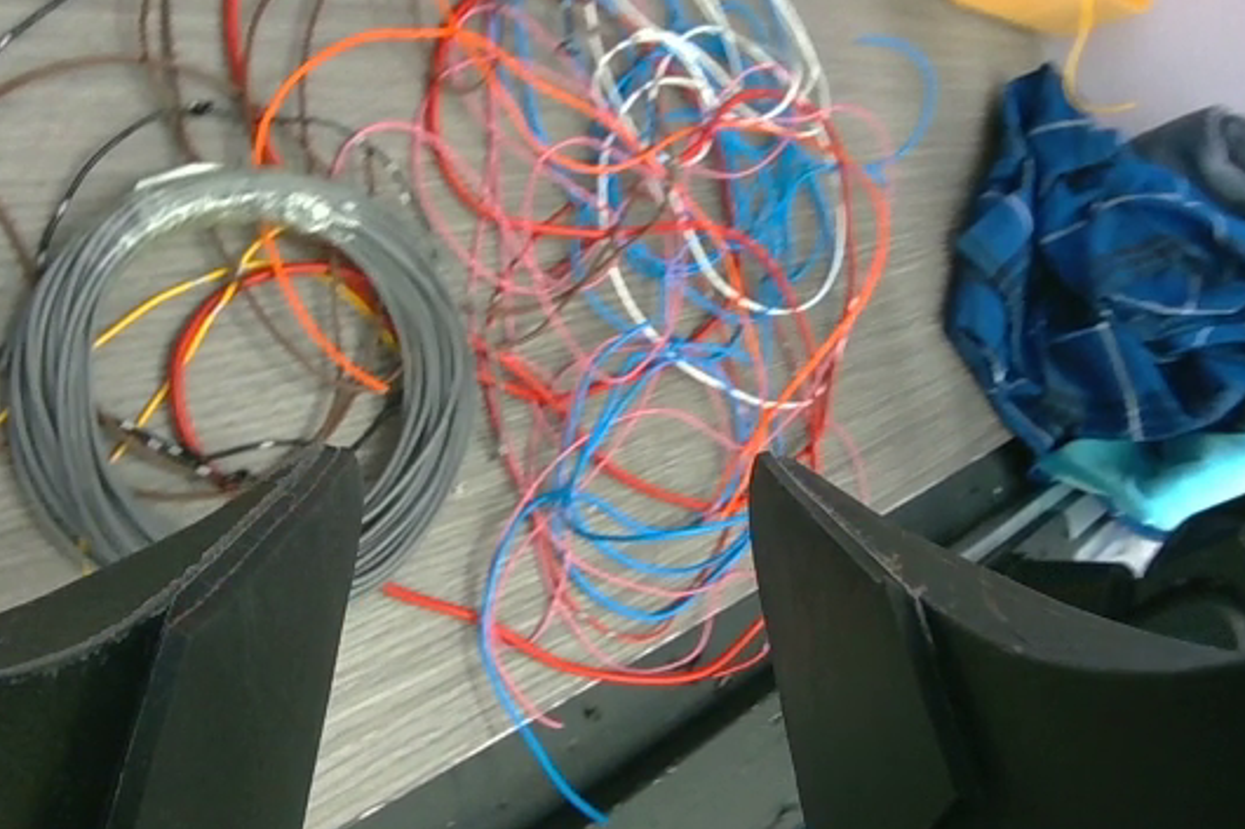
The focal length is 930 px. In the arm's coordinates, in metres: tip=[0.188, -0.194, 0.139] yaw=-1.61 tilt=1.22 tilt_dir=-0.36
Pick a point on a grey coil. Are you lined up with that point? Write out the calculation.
Grey coil: pixel (71, 487)
Where the gripper would land if lowered vertically: (237, 506)
Error right in the picture ≈ -0.043 m
Error up in the picture ≈ 0.002 m
Picture right, in the arm's axes = (cos(yaw), sin(yaw)) = (cos(-1.61), sin(-1.61)) = (-0.039, -0.999)
Picture up, in the arm's axes = (-sin(yaw), cos(yaw)) = (0.999, -0.039)
Move = error right × picture right + error up × picture up = -0.043 × (-0.039, -0.999) + 0.002 × (0.999, -0.039) = (0.004, 0.043) m
Target = tip + move = (0.188, -0.194) + (0.004, 0.043) = (0.192, -0.151) m
Length of the move = √(0.004² + 0.043²) = 0.043 m
Lined up (within 0.02 m)? 0.043 ≥ 0.02, so no
